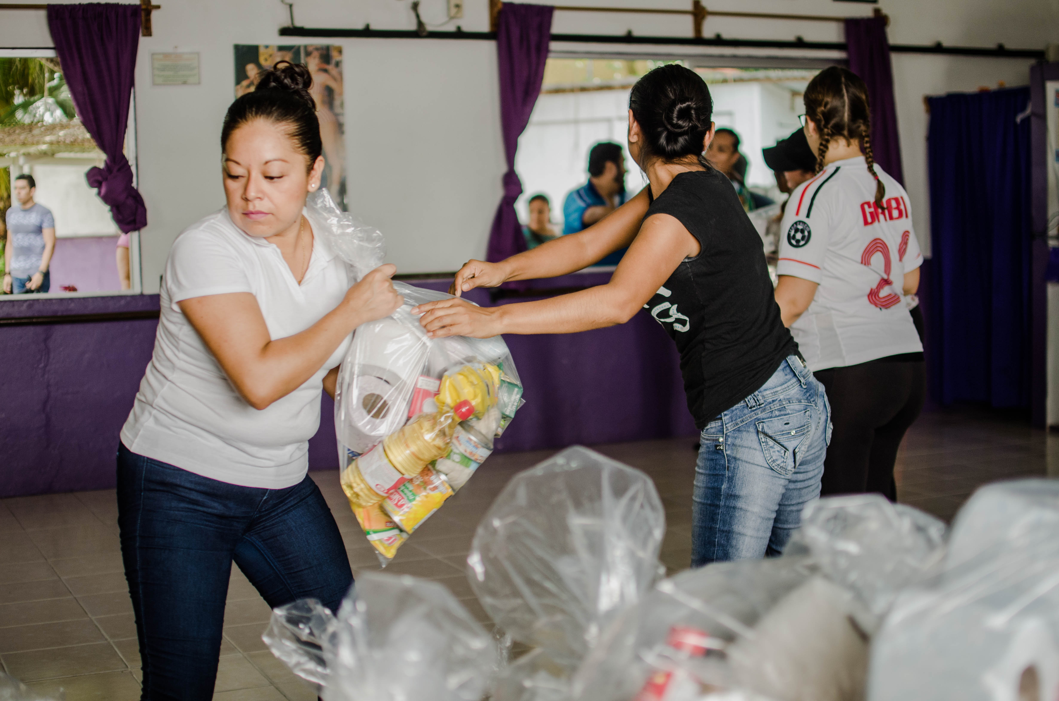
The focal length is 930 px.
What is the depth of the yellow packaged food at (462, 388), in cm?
164.0
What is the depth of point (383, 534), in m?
1.64
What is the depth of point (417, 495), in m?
1.62
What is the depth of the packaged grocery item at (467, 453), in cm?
163.0
